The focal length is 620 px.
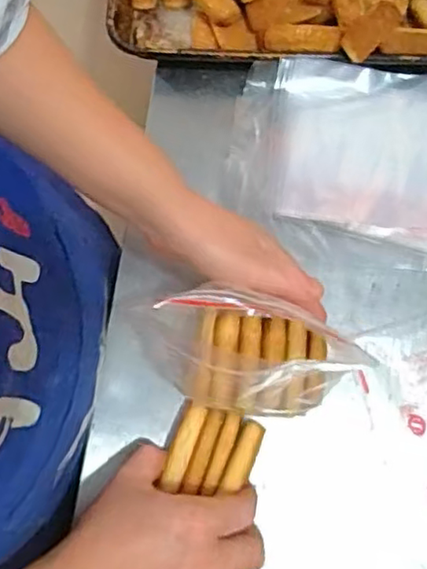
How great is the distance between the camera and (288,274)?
441mm

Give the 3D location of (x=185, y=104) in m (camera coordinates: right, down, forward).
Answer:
(-0.029, -0.191, 0.624)

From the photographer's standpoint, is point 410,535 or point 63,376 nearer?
point 63,376

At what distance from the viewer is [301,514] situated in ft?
1.77

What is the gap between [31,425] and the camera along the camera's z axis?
1.303 feet

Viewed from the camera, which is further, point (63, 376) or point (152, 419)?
point (152, 419)

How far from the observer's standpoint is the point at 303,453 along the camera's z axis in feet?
1.80

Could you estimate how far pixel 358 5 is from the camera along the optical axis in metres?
0.54

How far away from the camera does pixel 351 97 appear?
57.2 centimetres

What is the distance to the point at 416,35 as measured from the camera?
566mm

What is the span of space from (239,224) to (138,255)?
0.538ft

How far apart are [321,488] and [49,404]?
9.68 inches

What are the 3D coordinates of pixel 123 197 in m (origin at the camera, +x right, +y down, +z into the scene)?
(-0.060, -0.061, 0.412)

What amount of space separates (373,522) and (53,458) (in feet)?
0.86

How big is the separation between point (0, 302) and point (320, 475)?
30.8cm

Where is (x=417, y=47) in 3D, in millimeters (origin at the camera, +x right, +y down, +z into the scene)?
(202, -234, 572)

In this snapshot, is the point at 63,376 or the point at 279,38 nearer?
the point at 63,376

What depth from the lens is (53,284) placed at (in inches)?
16.39

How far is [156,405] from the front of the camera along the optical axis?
553 mm

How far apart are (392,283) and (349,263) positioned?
1.63 inches

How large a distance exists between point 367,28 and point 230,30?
137 millimetres
